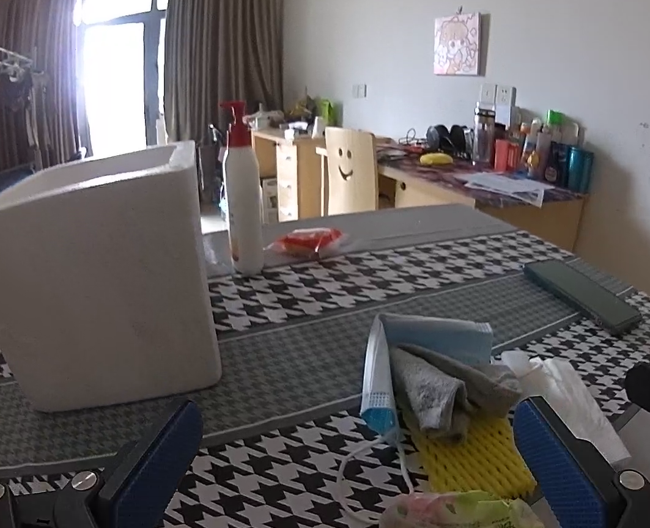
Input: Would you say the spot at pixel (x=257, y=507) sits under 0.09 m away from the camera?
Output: Nope
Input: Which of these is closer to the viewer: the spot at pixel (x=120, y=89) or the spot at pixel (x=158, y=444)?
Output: The spot at pixel (x=158, y=444)
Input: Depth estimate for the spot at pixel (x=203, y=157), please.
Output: Roughly 3.13 m
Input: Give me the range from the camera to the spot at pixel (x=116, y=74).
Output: Roughly 2.97 m
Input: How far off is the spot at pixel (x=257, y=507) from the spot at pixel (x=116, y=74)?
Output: Roughly 4.02 m
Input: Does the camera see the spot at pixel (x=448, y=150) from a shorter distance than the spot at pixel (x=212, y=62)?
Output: Yep
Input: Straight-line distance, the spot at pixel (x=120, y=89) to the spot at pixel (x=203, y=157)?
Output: Roughly 1.26 m
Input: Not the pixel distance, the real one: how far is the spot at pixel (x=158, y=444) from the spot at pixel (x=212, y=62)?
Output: Roughly 3.89 m
